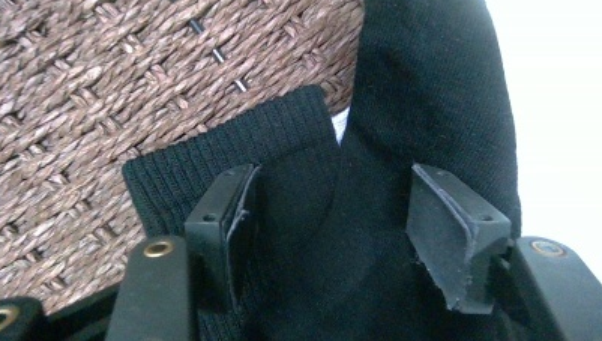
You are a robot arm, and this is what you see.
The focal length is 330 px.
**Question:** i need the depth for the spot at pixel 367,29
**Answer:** The camera is separated from the spot at pixel 367,29 by 10.7 cm.

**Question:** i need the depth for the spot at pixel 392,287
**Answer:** The camera is separated from the spot at pixel 392,287 by 10.5 cm.

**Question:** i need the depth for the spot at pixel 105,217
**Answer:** The camera is separated from the spot at pixel 105,217 by 11.7 cm.

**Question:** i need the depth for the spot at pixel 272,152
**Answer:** The camera is separated from the spot at pixel 272,152 by 9.9 cm.

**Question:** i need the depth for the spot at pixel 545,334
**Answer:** The camera is separated from the spot at pixel 545,334 by 5.2 cm.

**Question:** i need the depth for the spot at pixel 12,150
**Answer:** The camera is separated from the spot at pixel 12,150 by 11.0 cm.

